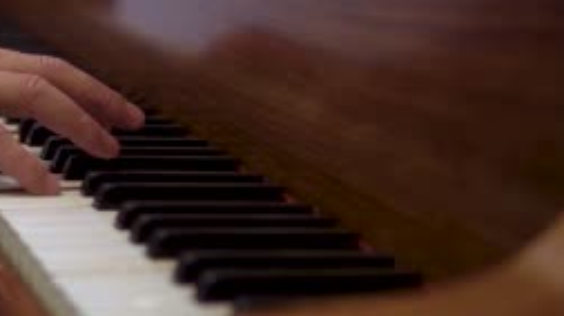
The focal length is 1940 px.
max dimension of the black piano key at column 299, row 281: 9.6 cm
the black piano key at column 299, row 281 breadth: 1.1 cm
